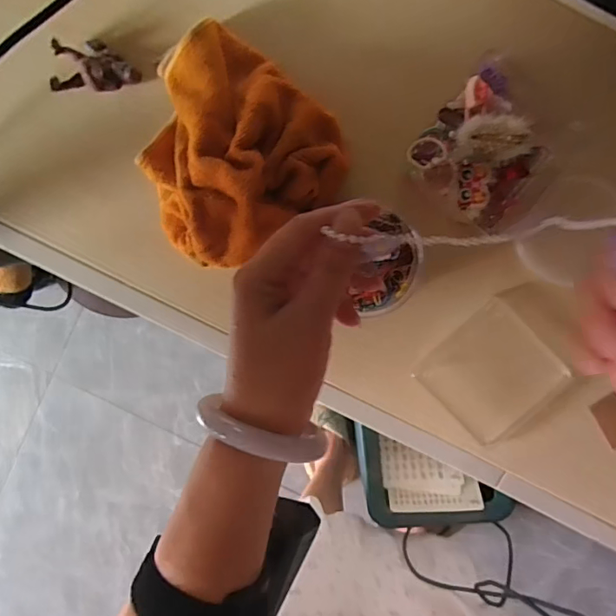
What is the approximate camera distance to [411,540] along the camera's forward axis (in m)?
0.735

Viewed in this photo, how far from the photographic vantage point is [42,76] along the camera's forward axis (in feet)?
1.209

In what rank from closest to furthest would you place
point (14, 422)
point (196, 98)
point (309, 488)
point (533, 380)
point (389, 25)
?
1. point (196, 98)
2. point (533, 380)
3. point (389, 25)
4. point (309, 488)
5. point (14, 422)

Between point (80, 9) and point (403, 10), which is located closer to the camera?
point (80, 9)

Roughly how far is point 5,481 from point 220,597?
1.036 meters

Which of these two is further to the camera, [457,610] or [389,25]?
[457,610]

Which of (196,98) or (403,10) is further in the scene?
(403,10)

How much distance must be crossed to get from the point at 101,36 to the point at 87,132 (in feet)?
0.230

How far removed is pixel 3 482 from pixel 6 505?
1.99 inches

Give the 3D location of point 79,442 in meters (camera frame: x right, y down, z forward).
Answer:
(-0.484, 0.284, 1.037)

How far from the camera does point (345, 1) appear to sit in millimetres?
422

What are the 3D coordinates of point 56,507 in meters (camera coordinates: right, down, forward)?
(-0.542, 0.432, 1.059)

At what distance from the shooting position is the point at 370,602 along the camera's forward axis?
0.597 m

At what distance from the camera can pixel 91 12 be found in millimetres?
369

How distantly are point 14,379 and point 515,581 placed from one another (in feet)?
3.733

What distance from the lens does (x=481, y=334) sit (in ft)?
1.300

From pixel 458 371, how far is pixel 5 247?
15.07 inches

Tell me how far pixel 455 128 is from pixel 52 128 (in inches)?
12.19

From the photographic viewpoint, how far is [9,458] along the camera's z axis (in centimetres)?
102.7

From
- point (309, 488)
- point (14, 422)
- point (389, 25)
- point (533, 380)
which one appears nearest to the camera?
point (533, 380)

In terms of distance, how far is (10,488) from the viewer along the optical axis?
1.044 meters

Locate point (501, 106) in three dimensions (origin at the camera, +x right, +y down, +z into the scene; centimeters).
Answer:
(14.3, -14.9, 36.2)

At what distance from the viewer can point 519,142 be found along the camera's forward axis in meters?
0.346
